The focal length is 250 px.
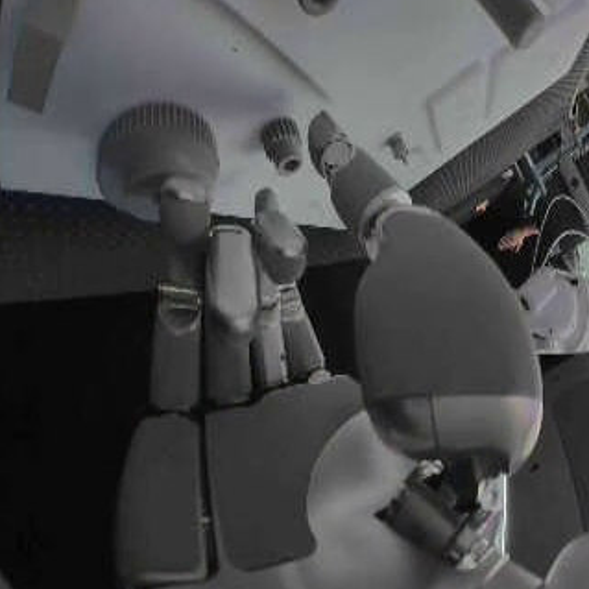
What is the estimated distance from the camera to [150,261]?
206mm

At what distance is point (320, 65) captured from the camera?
83 millimetres

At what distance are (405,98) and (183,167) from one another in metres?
0.143

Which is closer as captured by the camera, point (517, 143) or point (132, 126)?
point (132, 126)

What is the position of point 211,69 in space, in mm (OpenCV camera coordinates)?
(-36, -70, 80)

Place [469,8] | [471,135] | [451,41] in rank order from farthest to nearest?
[471,135], [451,41], [469,8]

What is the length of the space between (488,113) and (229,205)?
0.270m

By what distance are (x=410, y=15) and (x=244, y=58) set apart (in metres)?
0.073

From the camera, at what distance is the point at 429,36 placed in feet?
0.261

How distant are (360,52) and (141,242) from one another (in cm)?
18.2

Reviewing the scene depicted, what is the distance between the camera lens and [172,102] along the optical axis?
8.6 cm

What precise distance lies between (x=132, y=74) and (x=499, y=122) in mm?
378

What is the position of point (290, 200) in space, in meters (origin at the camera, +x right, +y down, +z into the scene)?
(-0.004, -0.064, 0.208)

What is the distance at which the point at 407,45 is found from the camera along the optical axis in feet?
0.272

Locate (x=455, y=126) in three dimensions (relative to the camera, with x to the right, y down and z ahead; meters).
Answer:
(0.150, -0.122, 0.178)

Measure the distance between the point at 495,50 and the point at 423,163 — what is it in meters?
0.149

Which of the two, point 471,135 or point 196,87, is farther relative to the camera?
point 471,135

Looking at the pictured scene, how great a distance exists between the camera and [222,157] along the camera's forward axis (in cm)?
13.0

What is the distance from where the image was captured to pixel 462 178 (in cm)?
39.2

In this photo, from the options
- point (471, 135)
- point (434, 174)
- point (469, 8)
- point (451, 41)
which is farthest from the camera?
point (434, 174)

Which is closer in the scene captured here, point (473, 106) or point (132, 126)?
point (132, 126)

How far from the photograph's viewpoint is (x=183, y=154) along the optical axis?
9.3 cm

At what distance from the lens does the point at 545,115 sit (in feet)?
0.822
